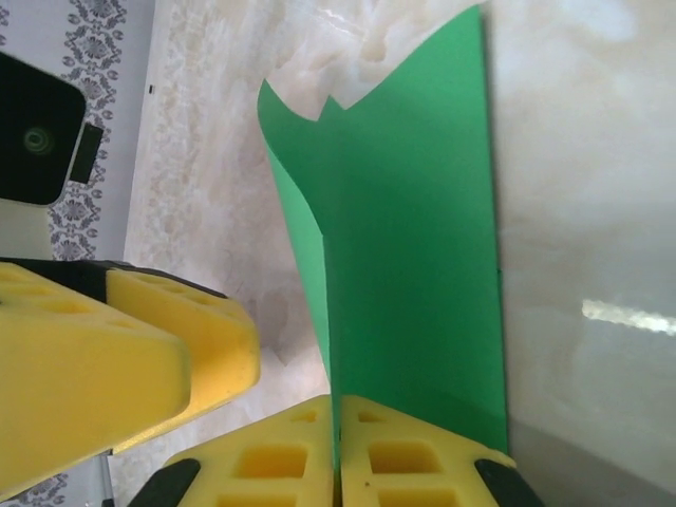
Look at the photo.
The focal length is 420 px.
forward gap from fingertips along the gripper's pointing direction to the green paper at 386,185	4.1 centimeters
side shift to align with the green paper	Right 1.2 centimeters
Up/down (gripper camera) from the gripper's centerline to the green paper	Up
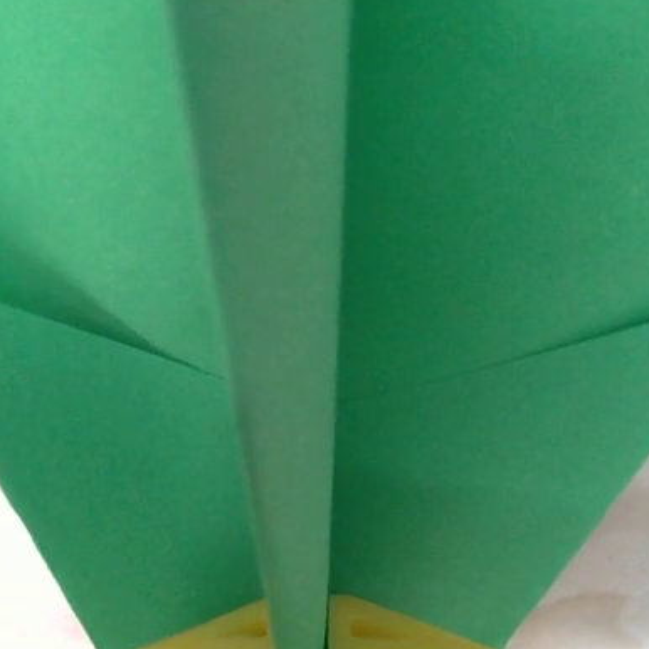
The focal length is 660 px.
forward gap from fingertips along the gripper's pointing direction to the green paper sheet at 397,300	0.7 centimeters
side shift to align with the green paper sheet at 397,300	Right 1.0 centimeters
Up/down (gripper camera) from the gripper's centerline to the green paper sheet at 397,300	Up
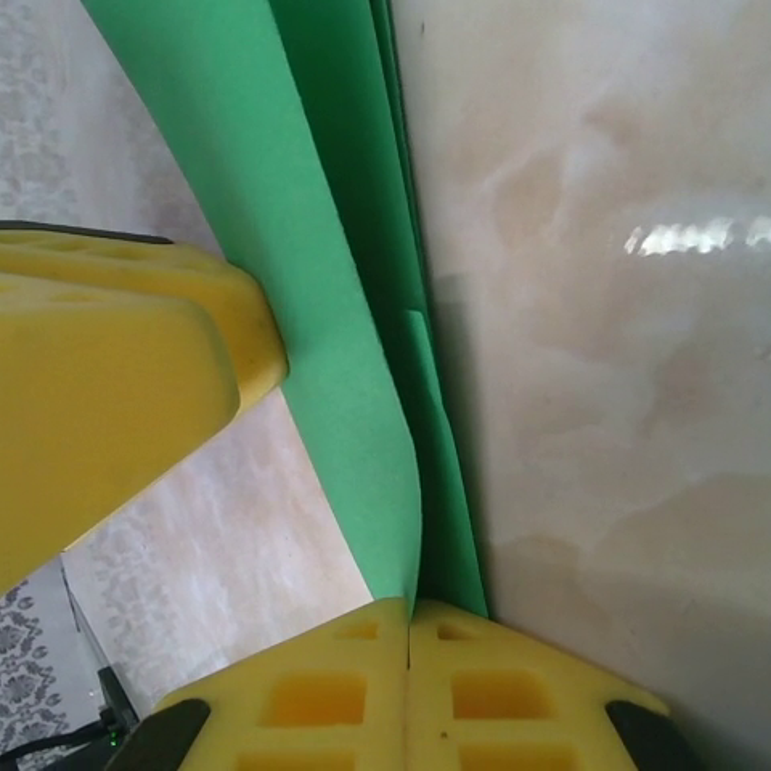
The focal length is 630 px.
forward gap from fingertips along the gripper's pointing direction to the green paper at 206,68	2.8 centimeters
side shift to align with the green paper at 206,68	Left 2.8 centimeters
Up/down (gripper camera) from the gripper's centerline to the green paper at 206,68	Up
